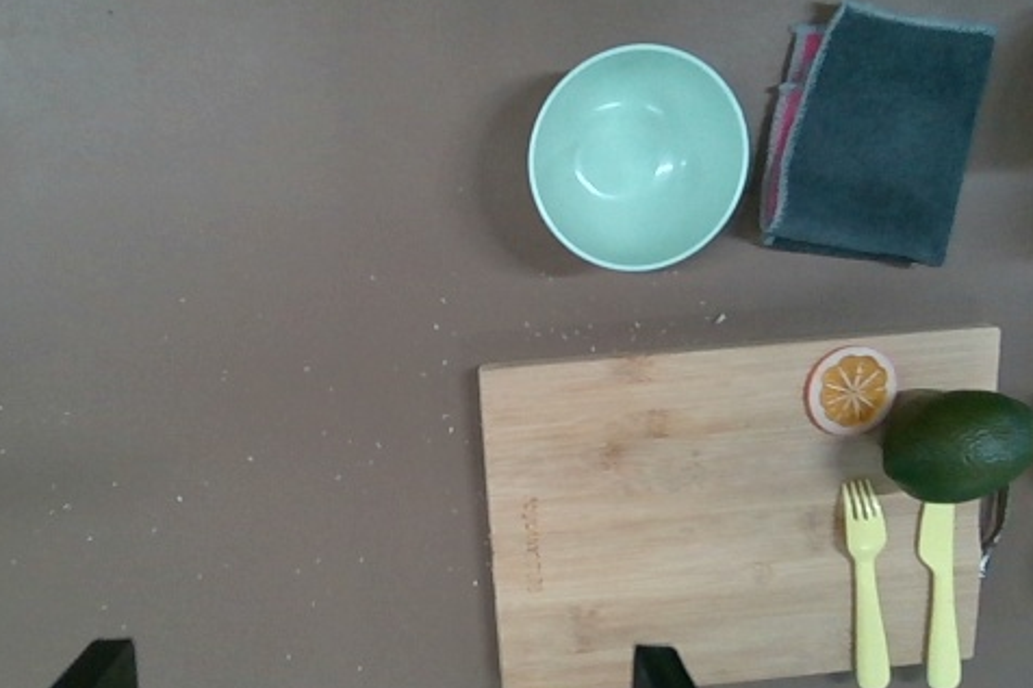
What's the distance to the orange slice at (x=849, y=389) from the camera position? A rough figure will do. 0.52 m
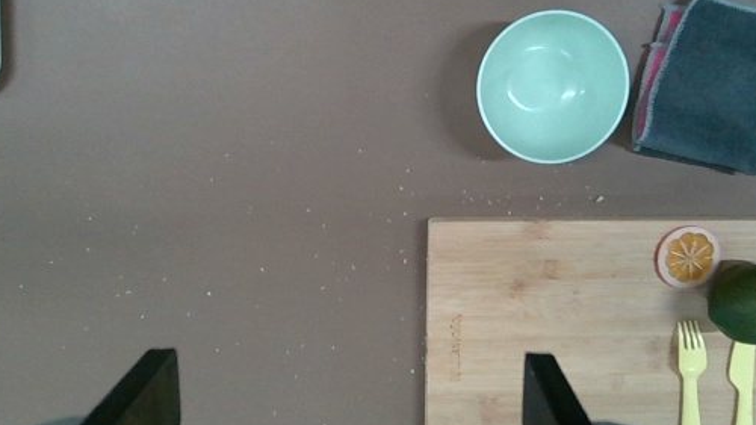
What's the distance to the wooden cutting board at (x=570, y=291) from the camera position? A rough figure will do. 0.53 m
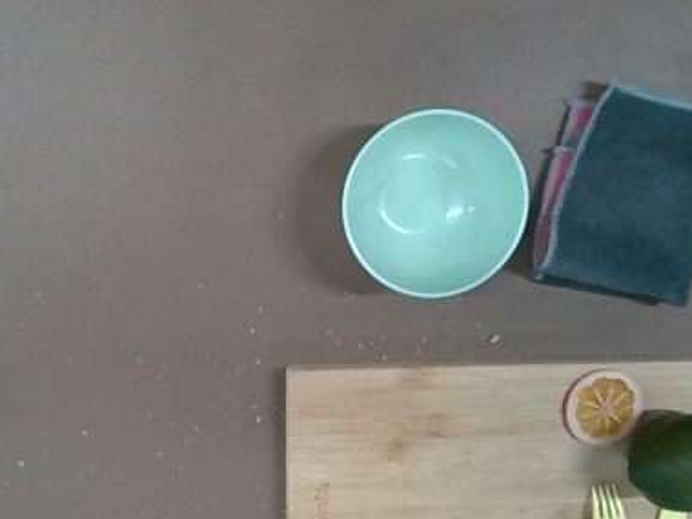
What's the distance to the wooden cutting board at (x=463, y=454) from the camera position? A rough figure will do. 0.52 m
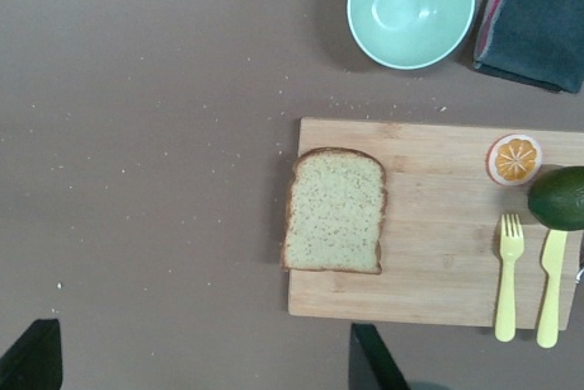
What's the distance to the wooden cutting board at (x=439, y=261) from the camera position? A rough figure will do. 0.56 m
